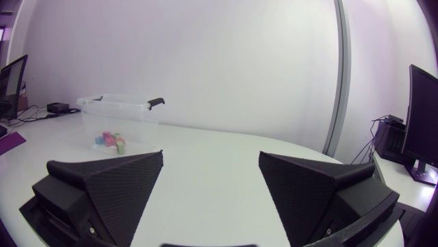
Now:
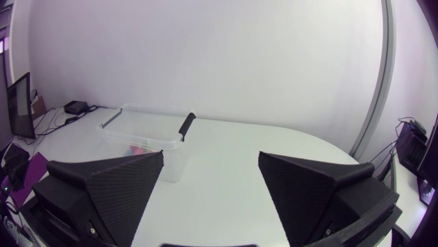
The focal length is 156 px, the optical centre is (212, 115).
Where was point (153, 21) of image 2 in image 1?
[141, 34]
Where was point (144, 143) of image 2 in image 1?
[116, 108]
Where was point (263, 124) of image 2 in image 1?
[231, 132]
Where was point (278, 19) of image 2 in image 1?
[243, 35]
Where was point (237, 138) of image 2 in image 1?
[204, 138]
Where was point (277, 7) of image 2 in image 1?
[242, 25]
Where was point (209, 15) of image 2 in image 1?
[186, 31]
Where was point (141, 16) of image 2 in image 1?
[131, 29]
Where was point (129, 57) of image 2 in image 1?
[115, 64]
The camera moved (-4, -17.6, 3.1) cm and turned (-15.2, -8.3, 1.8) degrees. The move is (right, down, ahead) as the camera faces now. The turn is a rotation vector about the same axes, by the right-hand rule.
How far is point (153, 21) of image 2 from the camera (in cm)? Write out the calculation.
In image 1: (141, 34)
Lens distortion: too large to triangulate
Depth by eye: about 57.5 cm
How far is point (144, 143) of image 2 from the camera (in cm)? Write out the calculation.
In image 1: (116, 108)
Lens distortion: too large to triangulate
Depth by eye: about 34.6 cm
